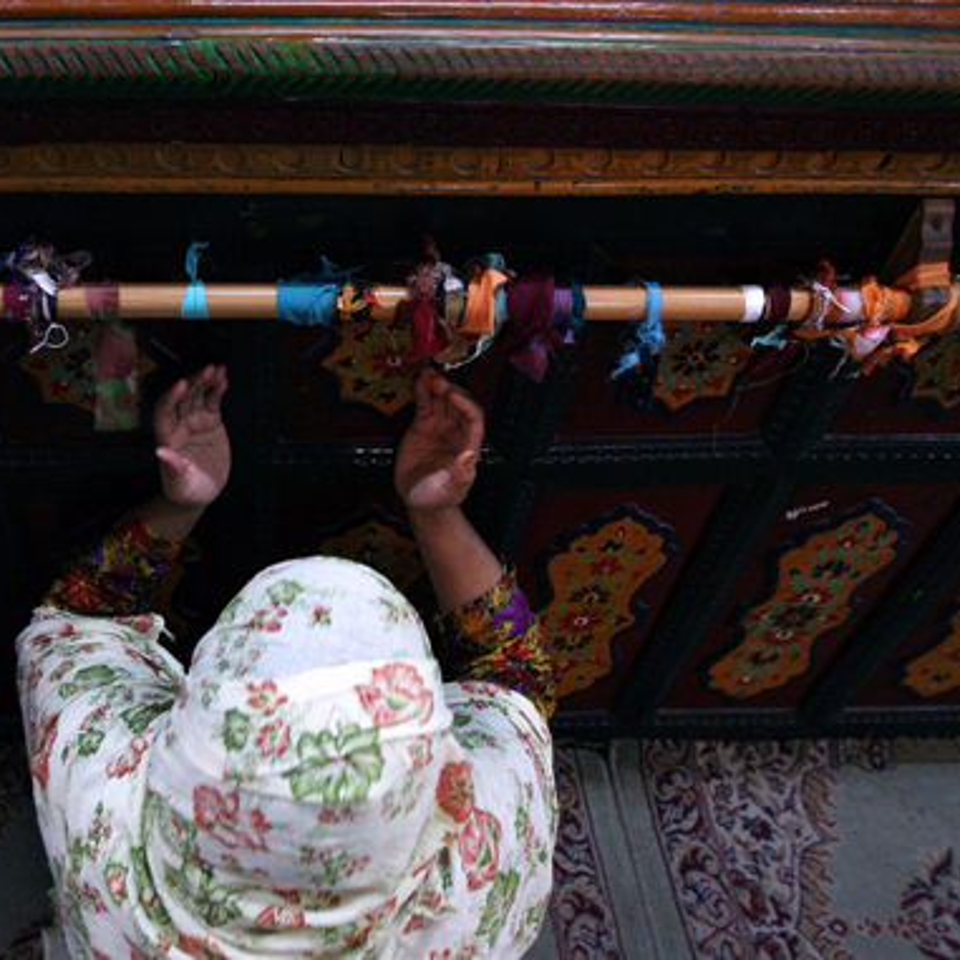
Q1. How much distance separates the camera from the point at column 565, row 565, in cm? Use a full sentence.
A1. The point at column 565, row 565 appears at a camera distance of 154.1cm.

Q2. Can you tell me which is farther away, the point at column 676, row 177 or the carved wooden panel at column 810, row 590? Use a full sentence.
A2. When the point at column 676, row 177 and the carved wooden panel at column 810, row 590 are compared by camera distance, the farther is the carved wooden panel at column 810, row 590.

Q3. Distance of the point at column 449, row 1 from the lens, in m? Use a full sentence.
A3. The point at column 449, row 1 has a depth from the camera of 0.969m.

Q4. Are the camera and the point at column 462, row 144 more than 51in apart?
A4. No

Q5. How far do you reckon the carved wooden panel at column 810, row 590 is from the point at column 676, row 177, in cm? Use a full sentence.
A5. The direct distance between the carved wooden panel at column 810, row 590 and the point at column 676, row 177 works out to 83.2cm.

